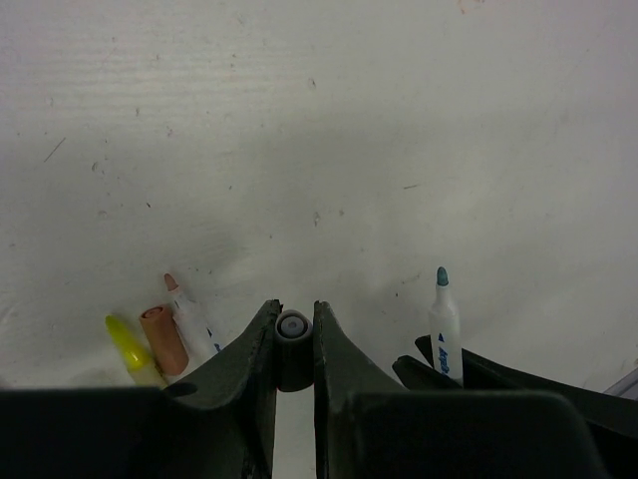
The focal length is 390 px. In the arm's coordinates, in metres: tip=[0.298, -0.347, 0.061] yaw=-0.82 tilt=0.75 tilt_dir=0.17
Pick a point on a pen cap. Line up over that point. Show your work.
Pen cap: at (158, 324)
Going straight down, the gripper lands at: (259, 269)
Error right in the picture: about -0.049 m
Error up in the picture: about -0.016 m
Picture right, in the arm's axes = (cos(yaw), sin(yaw)) = (cos(-0.82), sin(-0.82)) = (0.682, -0.731)
Picture up, in the arm's axes = (-sin(yaw), cos(yaw)) = (0.731, 0.682)
Move = error right * picture right + error up * picture up = -0.049 * (0.682, -0.731) + (-0.016) * (0.731, 0.682) = (-0.045, 0.025) m
Target = tip + move = (0.298, -0.347) + (-0.045, 0.025) = (0.253, -0.322) m
Distance to move = sqrt((-0.045)^2 + 0.025^2) = 0.051 m
Lined up before moving (within 0.02 m)? 0.051 >= 0.02, so no
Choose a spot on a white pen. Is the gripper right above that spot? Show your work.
White pen: at (202, 343)
Going straight down, the gripper lands at: (259, 269)
Error right in the picture: about -0.032 m
Error up in the picture: about -0.028 m
Picture right, in the arm's axes = (cos(yaw), sin(yaw)) = (cos(-0.82), sin(-0.82)) = (0.682, -0.731)
Picture up, in the arm's axes = (-sin(yaw), cos(yaw)) = (0.731, 0.682)
Move = error right * picture right + error up * picture up = -0.032 * (0.682, -0.731) + (-0.028) * (0.731, 0.682) = (-0.042, 0.004) m
Target = tip + move = (0.298, -0.347) + (-0.042, 0.004) = (0.256, -0.343) m
Distance to move = sqrt((-0.042)^2 + 0.004^2) = 0.042 m
Lined up (within 0.02 m)? 0.042 >= 0.02, so no
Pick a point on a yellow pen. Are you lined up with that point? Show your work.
Yellow pen: at (141, 364)
Going straight down, the gripper lands at: (259, 269)
Error right in the picture: about -0.058 m
Error up in the picture: about -0.032 m
Picture right, in the arm's axes = (cos(yaw), sin(yaw)) = (cos(-0.82), sin(-0.82)) = (0.682, -0.731)
Picture up, in the arm's axes = (-sin(yaw), cos(yaw)) = (0.731, 0.682)
Move = error right * picture right + error up * picture up = -0.058 * (0.682, -0.731) + (-0.032) * (0.731, 0.682) = (-0.063, 0.021) m
Target = tip + move = (0.298, -0.347) + (-0.063, 0.021) = (0.235, -0.326) m
Distance to move = sqrt((-0.063)^2 + 0.021^2) = 0.066 m
Lined up (within 0.02 m)? 0.066 >= 0.02, so no
